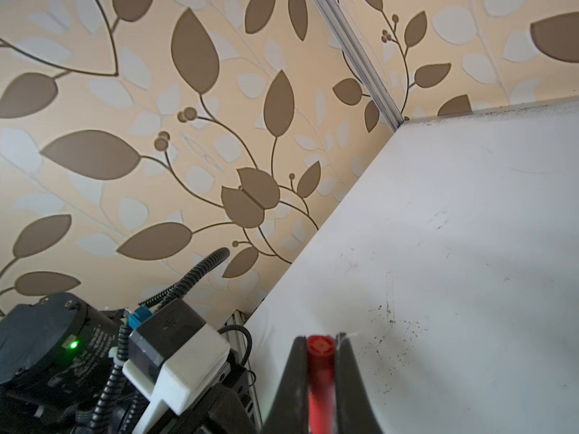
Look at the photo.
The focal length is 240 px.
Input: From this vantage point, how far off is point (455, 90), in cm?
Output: 51.8 cm
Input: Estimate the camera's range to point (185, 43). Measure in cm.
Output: 55.2 cm
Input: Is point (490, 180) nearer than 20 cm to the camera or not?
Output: no
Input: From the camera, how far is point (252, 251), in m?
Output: 0.713 m
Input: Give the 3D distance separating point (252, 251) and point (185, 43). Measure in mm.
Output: 487 mm
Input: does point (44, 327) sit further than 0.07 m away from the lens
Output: yes
